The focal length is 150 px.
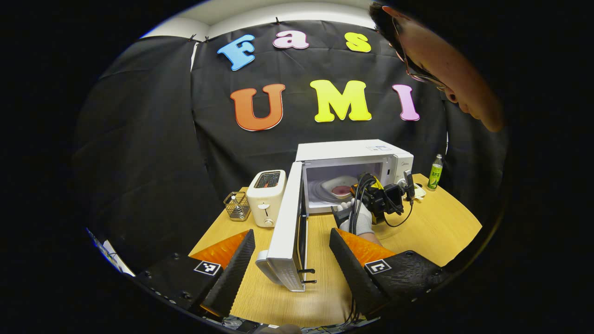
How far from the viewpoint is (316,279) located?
25.5 centimetres

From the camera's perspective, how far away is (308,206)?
522 millimetres

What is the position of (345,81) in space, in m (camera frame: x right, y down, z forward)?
(0.287, -0.571, 0.678)

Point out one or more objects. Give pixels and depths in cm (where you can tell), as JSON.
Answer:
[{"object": "white microwave", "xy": [355, 150], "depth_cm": 47.3}, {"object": "wooden table", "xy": [436, 232]}, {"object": "green bottle", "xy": [435, 172]}, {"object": "small wire basket", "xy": [237, 205]}, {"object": "small white dish", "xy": [420, 191], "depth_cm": 51.1}, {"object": "white toaster", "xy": [266, 197], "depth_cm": 42.1}]

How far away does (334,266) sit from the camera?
288mm

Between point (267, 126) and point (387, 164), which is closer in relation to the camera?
point (387, 164)

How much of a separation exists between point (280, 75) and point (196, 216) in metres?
1.036

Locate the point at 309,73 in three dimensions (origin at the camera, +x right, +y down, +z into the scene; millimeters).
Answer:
(75, -612, 663)

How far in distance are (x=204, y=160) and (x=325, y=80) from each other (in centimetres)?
87.1

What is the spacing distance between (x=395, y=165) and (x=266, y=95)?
0.714 m

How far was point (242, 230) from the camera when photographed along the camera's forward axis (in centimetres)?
45.0

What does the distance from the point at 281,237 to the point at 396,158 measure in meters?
0.423

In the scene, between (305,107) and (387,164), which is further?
(305,107)

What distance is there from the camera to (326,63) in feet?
2.091

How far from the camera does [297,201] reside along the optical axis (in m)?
0.224

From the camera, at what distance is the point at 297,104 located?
0.724 metres

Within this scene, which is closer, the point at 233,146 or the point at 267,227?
the point at 267,227

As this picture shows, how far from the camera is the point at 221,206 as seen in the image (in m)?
0.860
